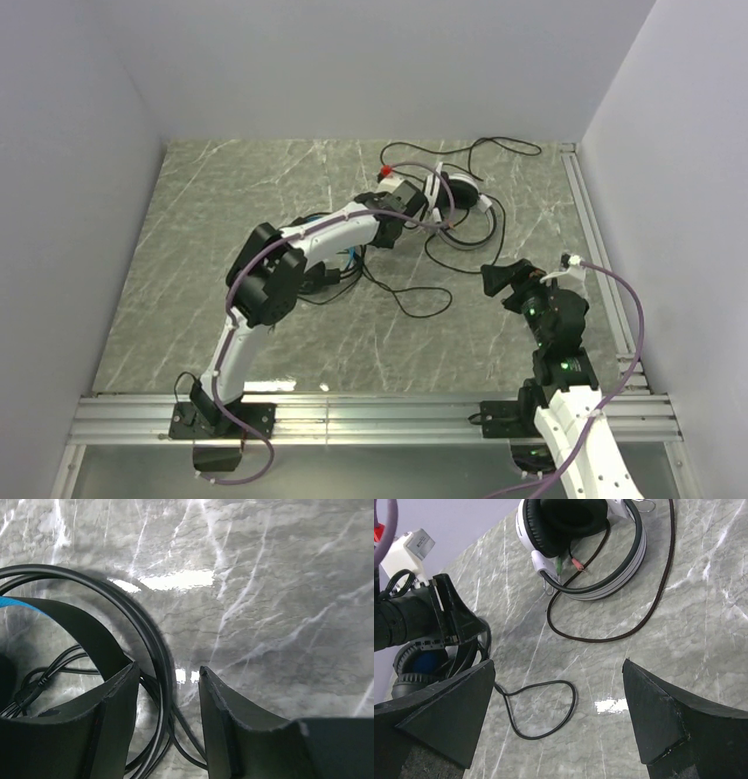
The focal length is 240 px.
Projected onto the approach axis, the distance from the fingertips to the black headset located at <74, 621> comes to 3 cm.
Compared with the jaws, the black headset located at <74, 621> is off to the left.
